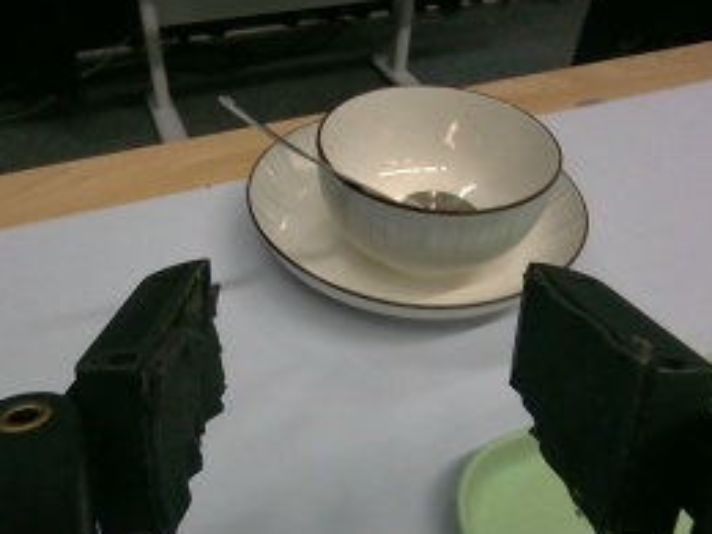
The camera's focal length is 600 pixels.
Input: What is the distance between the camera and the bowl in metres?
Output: about 0.326 metres
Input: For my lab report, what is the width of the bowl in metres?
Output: about 0.109 metres
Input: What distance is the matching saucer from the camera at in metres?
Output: about 0.319 metres
